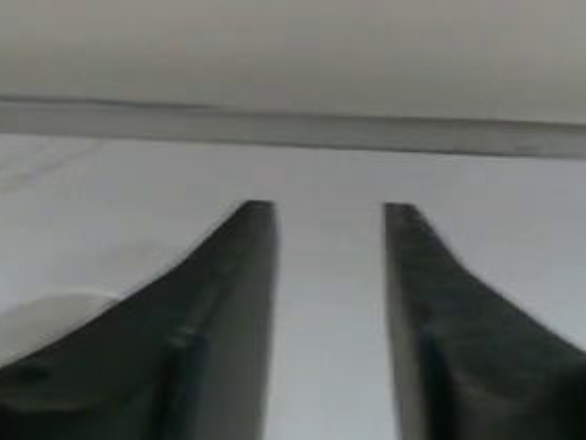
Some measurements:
Estimate the distance between the camera and the spot at pixel column 115, row 399. In inches, please.
Answer:
The spot at pixel column 115, row 399 sits about 2.5 inches away.
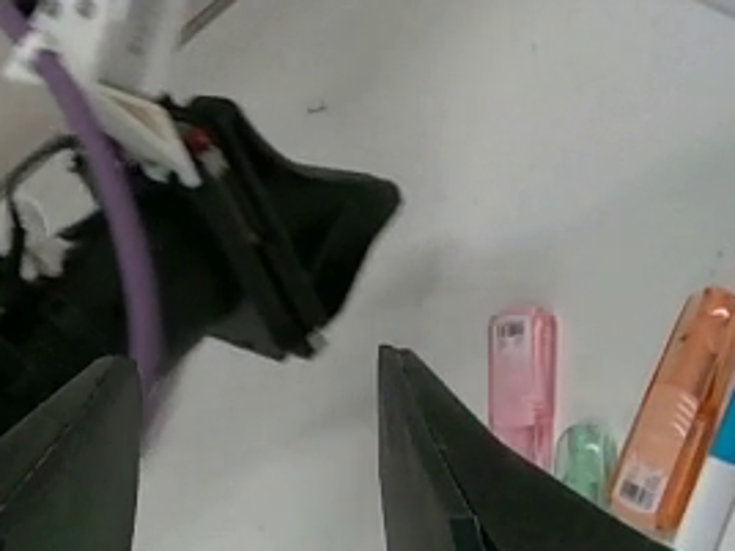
Estimate the distance between the camera and the spot at pixel column 261, row 23. In inches, please.
Answer:
The spot at pixel column 261, row 23 sits about 25.6 inches away.
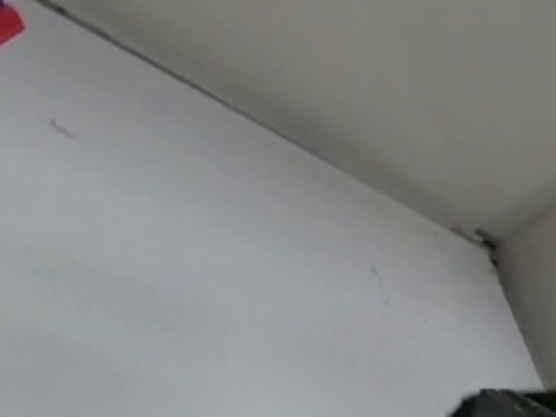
Estimate the distance between the camera and the spot at pixel column 255, row 396. In inches, please.
Answer:
The spot at pixel column 255, row 396 sits about 20.4 inches away.
